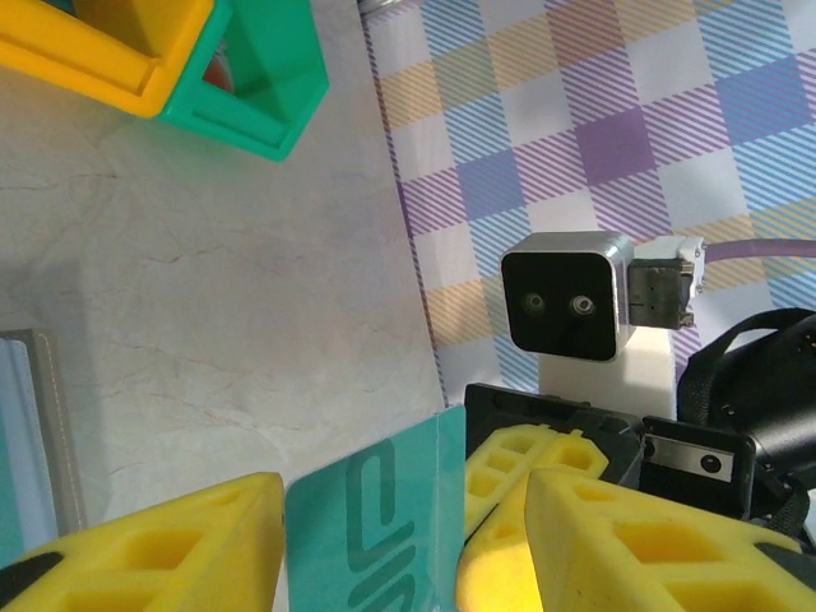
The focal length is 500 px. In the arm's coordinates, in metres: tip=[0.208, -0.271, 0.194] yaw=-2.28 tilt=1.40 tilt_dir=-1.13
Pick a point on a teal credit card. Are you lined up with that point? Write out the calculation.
Teal credit card: at (375, 522)
Where the gripper would land if it went straight down: (377, 501)
Gap right in the picture ≈ 0.004 m
Gap up in the picture ≈ -0.002 m
Picture right, in the arm's axes = (cos(yaw), sin(yaw)) = (cos(-2.28), sin(-2.28)) = (-0.651, -0.759)
Picture up, in the arm's axes = (-sin(yaw), cos(yaw)) = (0.759, -0.651)
Move = gap right × picture right + gap up × picture up = 0.004 × (-0.651, -0.759) + (-0.002) × (0.759, -0.651) = (-0.004, -0.002) m
Target = tip + move = (0.208, -0.271) + (-0.004, -0.002) = (0.204, -0.273) m
Length of the move = √((-0.004)² + (-0.002)²) = 0.004 m
Lined up (within 0.02 m)? 0.004 < 0.02, so yes
